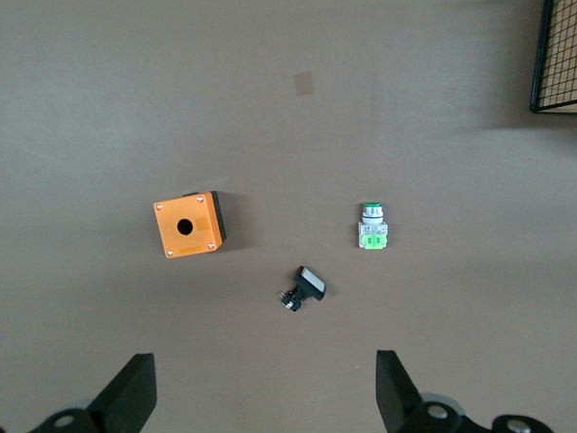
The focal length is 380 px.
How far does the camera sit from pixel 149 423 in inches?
24.67

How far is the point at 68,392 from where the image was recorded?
2.045 feet

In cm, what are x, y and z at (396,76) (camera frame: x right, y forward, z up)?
(14.7, 50.9, 19.1)

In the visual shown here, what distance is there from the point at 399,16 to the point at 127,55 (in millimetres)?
377

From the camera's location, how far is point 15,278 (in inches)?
23.34

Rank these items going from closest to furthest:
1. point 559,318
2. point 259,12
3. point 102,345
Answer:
point 259,12 < point 559,318 < point 102,345

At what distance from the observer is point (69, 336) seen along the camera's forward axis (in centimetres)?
60.5

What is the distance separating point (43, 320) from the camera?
0.603 m

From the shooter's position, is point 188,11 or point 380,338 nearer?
point 188,11

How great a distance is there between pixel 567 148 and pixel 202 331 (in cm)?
59.7

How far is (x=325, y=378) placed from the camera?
23.27 inches

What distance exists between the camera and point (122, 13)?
516 millimetres

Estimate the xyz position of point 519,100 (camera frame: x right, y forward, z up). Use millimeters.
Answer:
(315, 505, 158)

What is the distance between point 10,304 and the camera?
60.1 cm

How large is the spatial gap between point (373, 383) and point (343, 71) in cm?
47.3

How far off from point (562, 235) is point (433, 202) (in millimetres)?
192

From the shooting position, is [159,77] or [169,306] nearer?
[159,77]
